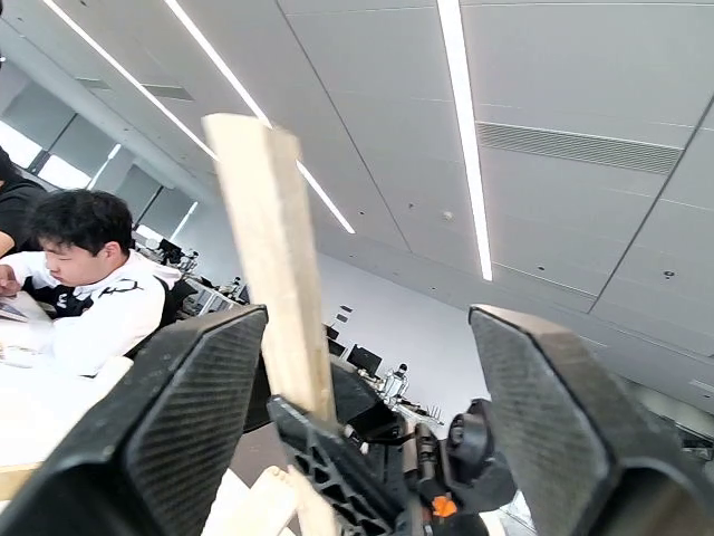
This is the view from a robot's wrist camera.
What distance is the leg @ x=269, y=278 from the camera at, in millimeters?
135 mm.
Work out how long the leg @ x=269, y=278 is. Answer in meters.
0.123 m.
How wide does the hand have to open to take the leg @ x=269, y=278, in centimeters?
3.0 cm.
